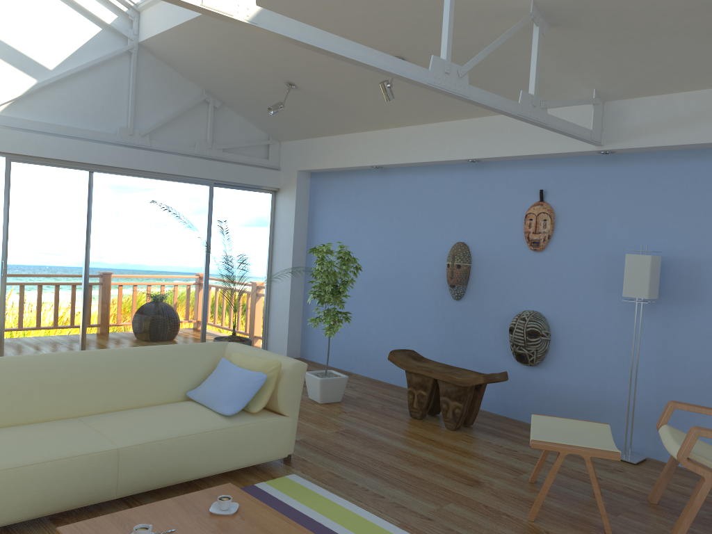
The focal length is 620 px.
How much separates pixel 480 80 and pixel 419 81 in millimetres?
1885

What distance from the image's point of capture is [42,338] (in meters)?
5.71

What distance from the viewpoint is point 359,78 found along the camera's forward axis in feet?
17.6

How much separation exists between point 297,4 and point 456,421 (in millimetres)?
3380

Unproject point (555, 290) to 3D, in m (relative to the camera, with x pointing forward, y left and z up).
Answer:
(4.98, -1.61, -0.19)

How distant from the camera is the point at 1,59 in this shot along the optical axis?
210 inches

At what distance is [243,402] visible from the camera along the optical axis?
3602 mm

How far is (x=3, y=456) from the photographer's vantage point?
2771 millimetres

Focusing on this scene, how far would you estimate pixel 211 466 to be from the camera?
11.1 feet

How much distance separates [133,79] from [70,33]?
659mm

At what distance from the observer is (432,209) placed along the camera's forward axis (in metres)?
5.92

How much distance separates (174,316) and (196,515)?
166 inches

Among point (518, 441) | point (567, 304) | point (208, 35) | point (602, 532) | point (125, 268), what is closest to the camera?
point (602, 532)

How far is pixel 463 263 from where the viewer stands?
5561mm

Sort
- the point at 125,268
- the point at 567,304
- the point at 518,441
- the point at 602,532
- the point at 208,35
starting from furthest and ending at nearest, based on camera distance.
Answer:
the point at 125,268 → the point at 208,35 → the point at 567,304 → the point at 518,441 → the point at 602,532

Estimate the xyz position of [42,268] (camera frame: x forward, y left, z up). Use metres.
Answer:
(5.67, 2.88, -0.02)

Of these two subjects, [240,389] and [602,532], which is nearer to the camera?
[602,532]

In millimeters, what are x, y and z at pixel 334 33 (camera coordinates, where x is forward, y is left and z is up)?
(4814, 166, 1827)

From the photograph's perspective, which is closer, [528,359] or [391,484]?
[391,484]

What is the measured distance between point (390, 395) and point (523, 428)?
52.2 inches

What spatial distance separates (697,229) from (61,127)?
211 inches

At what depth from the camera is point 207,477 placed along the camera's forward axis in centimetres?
358

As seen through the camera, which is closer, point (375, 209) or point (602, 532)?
point (602, 532)
